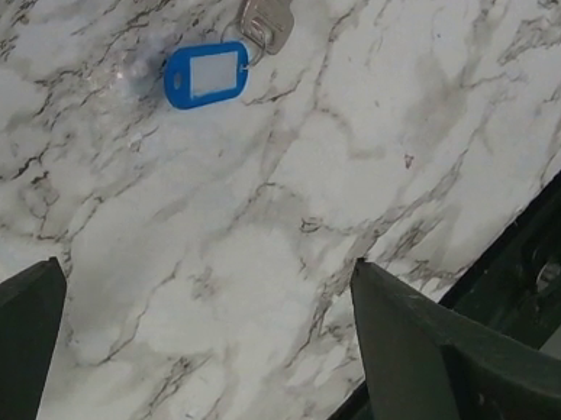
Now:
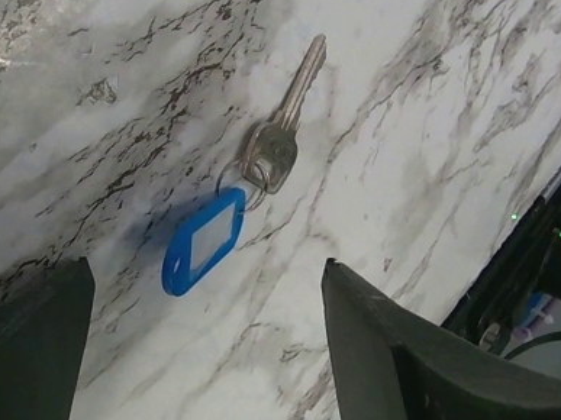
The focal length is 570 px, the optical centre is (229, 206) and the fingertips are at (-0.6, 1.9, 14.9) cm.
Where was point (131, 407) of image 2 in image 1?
[156, 229]
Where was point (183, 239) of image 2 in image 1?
[181, 59]
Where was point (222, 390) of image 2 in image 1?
[242, 241]
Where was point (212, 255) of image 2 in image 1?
[216, 91]
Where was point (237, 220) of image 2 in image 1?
[242, 74]
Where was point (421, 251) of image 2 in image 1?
[448, 157]
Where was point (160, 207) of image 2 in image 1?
[171, 49]
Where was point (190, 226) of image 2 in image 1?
[188, 52]
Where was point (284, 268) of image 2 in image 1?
[295, 135]
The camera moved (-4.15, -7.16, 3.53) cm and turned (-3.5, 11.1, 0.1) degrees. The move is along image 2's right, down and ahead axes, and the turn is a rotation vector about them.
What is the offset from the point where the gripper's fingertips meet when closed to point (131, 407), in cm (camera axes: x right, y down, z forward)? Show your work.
Same point in image 1: (156, 229)
Lens distortion: small
With the camera's turn undone = (156, 229) rotated by (3.5, -11.1, -0.1) degrees = (39, 195)
Parallax in y = 195 − 407 = -212 px
Pixels from centre = 195 − 206 = -11 px
Depth = (focal length × move down − pixels from centre × move ahead) ÷ parallax = (570 × (-7.16) − (-11) × 3.53) ÷ (-212) = (-4081.2 − (-38.83)) ÷ (-212) = -4042.37 ÷ (-212) = 19.1 cm
Right of the camera = (x − centre x) × depth ÷ focal length = (131 − 229) × 19.1 ÷ 570 = -3.3 cm
Down from the camera = (y − centre y) × depth ÷ focal length = (407 − 206) × 19.1 ÷ 570 = 6.7 cm
Offset = (right, down, depth) − fingertips = (-3.3, 6.7, 19.1) − (-0.6, 1.9, 14.9) = (-2.7, 4.8, 4.2) cm
If I closed now, would that point be between the fingertips? no
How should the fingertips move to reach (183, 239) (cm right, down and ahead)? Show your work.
Same point in image 1: (181, 59)
Lens distortion: small
With the camera's turn undone = (181, 59) rotated by (3.5, -11.1, -0.1) degrees = (64, 15)
Parallax in y = 15 − 239 = -224 px
Pixels from centre = 15 − 206 = -191 px
Depth = (focal length × move down − pixels from centre × move ahead) ÷ parallax = (570 × (-7.16) − (-191) × 3.53) ÷ (-224) = (-4081.2 − (-674.23)) ÷ (-224) = -3406.97 ÷ (-224) = 15.2 cm
Right of the camera = (x − centre x) × depth ÷ focal length = (183 − 229) × 15.2 ÷ 570 = -1.2 cm
Down from the camera = (y − centre y) × depth ÷ focal length = (239 − 206) × 15.2 ÷ 570 = 0.9 cm
Offset = (right, down, depth) − fingertips = (-1.2, 0.9, 15.2) − (-0.6, 1.9, 14.9) = (-0.6, -1.0, 0.3) cm
If I closed now, would that point be between the fingertips? maybe
